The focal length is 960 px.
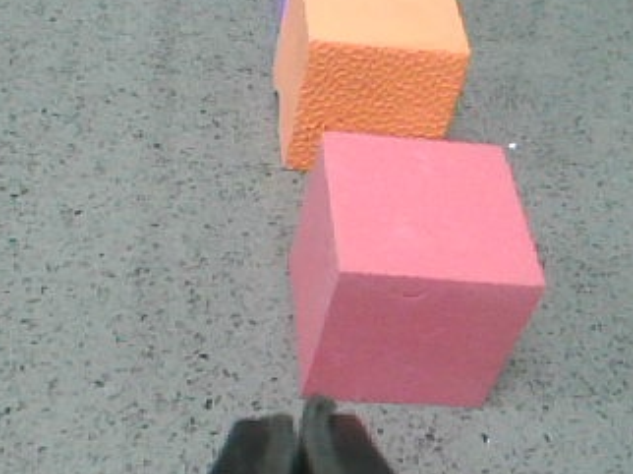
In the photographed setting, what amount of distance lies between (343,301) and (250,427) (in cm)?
15.6

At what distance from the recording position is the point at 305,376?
29.8 cm

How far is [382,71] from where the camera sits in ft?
1.132

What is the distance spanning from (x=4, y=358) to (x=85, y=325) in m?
0.027

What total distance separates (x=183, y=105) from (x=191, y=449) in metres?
0.162

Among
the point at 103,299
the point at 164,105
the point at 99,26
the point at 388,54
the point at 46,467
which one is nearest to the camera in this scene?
the point at 46,467

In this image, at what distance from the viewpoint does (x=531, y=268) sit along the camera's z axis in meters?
0.273

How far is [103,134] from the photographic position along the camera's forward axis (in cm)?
37.1

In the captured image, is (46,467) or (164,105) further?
(164,105)

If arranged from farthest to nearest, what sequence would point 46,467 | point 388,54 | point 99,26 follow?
1. point 99,26
2. point 388,54
3. point 46,467

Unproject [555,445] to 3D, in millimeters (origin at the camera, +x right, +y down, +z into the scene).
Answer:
(75, 66, 306)

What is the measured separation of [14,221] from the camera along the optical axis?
333mm

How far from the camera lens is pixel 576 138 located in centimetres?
42.3

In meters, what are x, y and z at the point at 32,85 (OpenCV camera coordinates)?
(-0.113, -0.060, 0.384)

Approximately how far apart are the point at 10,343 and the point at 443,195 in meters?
0.140

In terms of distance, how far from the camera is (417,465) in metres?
0.292

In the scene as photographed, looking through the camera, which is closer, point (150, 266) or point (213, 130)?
point (150, 266)

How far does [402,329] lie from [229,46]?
0.195m

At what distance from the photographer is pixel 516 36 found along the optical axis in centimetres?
47.2

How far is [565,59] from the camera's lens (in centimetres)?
46.5

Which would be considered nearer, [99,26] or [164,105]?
[164,105]

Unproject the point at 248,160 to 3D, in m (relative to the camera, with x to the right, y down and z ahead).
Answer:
(-0.026, -0.030, 0.376)

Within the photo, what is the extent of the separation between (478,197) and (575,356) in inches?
3.12
